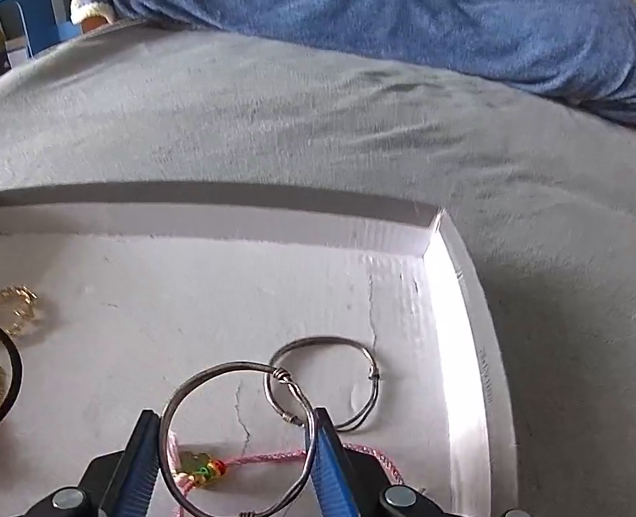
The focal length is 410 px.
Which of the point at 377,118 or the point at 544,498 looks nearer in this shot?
the point at 544,498

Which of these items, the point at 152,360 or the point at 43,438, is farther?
the point at 152,360

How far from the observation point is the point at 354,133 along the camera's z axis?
1.208ft

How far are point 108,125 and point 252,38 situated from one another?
478 millimetres

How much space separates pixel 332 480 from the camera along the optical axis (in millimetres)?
87

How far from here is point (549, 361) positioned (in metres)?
0.19

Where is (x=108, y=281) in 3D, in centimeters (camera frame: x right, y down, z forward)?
(-10.9, 1.0, 19.3)

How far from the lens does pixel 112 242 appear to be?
0.708 ft

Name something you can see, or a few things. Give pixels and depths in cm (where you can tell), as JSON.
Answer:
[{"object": "bed", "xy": [533, 231], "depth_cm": 27.9}, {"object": "silver wire bangle", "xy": [235, 443]}, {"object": "white tray", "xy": [467, 311], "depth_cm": 16.2}]

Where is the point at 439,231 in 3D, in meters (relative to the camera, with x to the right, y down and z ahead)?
(0.062, -0.015, 0.202)

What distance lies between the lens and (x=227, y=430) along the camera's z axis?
14.0 centimetres

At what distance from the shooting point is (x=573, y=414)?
0.16 m

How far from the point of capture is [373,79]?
51.4 centimetres

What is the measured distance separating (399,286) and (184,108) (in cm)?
31.2

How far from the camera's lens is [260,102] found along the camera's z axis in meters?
0.41

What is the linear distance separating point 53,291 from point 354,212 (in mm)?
166

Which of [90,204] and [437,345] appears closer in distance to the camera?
[437,345]

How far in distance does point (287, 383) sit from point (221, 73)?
46.9cm
